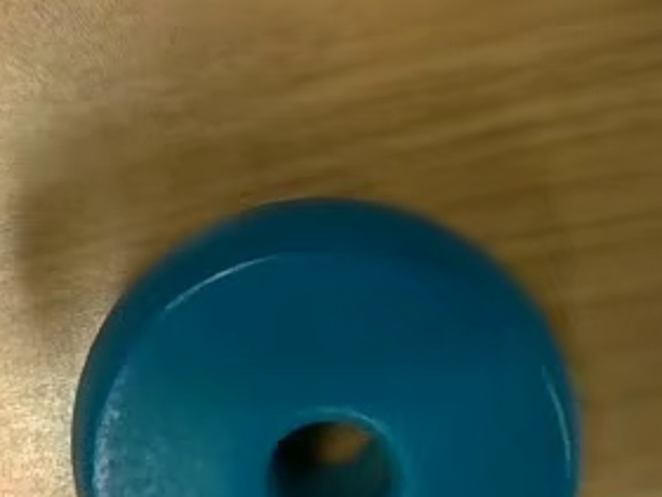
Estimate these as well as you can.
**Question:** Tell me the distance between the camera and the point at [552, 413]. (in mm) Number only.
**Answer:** 120

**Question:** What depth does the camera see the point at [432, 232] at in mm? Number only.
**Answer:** 120

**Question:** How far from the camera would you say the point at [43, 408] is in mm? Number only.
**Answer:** 137

